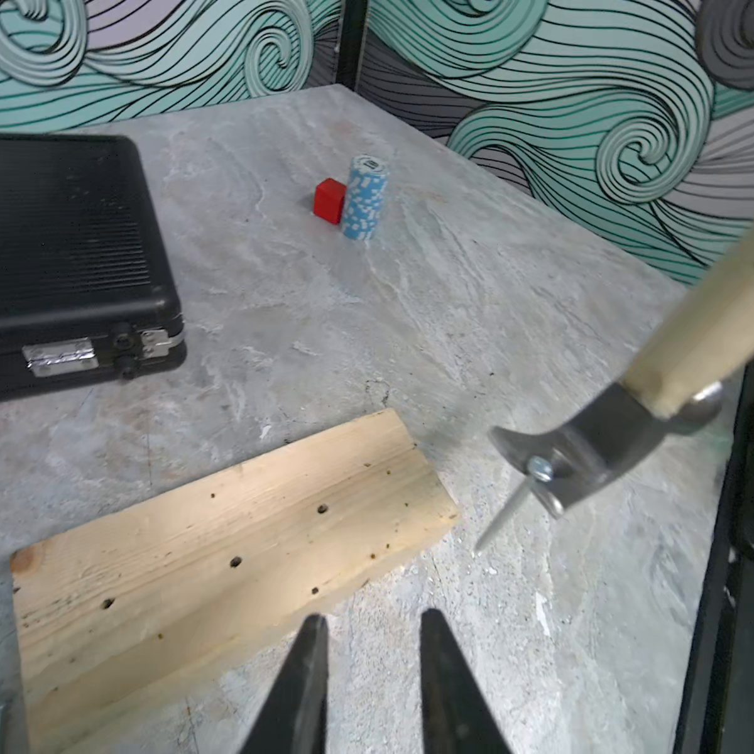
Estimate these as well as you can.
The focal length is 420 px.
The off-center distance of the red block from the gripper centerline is 4.9 centimeters to the left.
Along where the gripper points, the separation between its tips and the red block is 43.3 centimeters.
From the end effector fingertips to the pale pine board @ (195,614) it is 12.6 centimeters.
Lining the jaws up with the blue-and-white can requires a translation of 0.3 centimeters to the left and 7.3 centimeters up.
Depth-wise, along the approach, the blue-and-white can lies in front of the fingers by 40.0 centimeters.
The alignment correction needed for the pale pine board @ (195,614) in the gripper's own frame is 7.8 centimeters to the left and 7.9 centimeters down.
